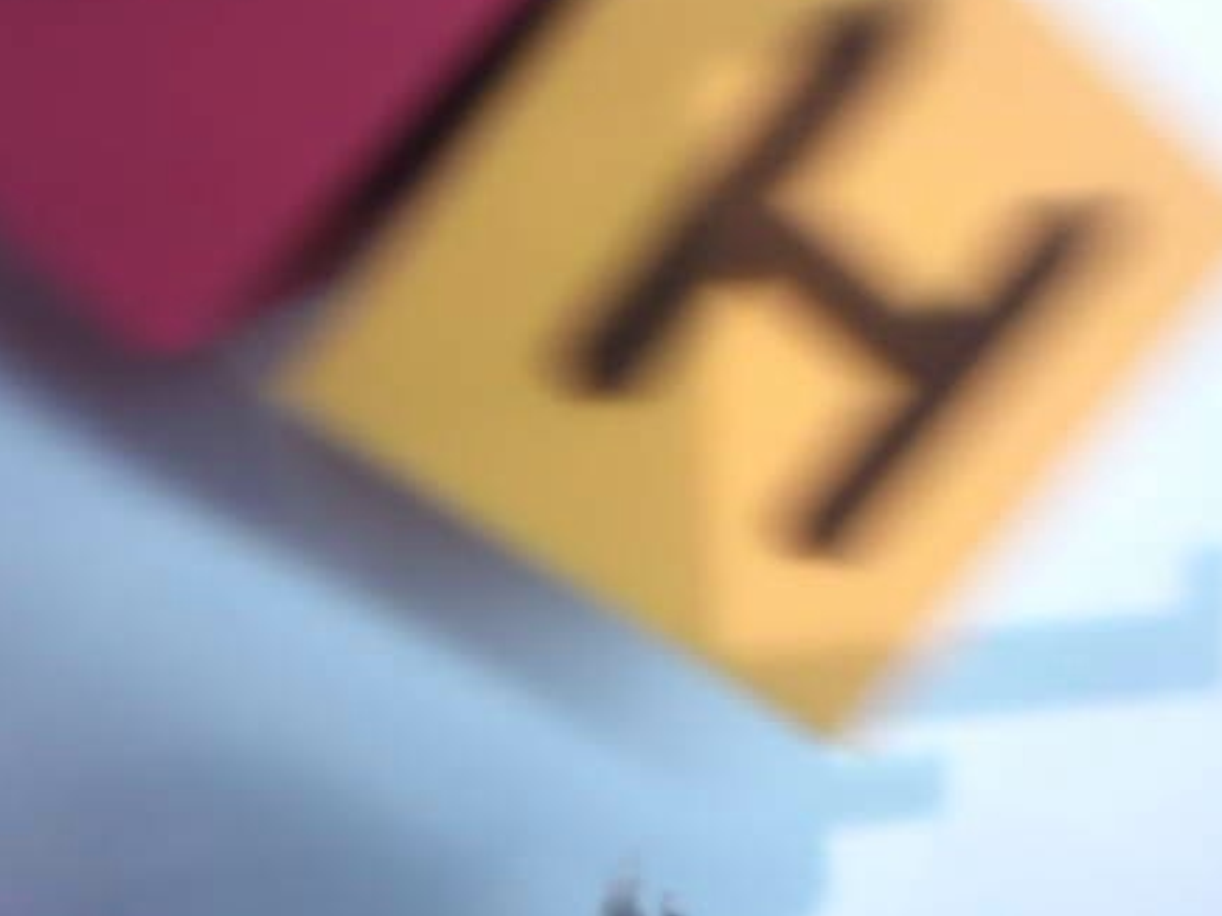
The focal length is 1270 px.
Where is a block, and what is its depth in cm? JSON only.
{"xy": [773, 178], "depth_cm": 8.0}
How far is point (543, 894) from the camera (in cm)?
14.5
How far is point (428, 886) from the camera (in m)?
0.14
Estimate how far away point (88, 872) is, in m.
0.13
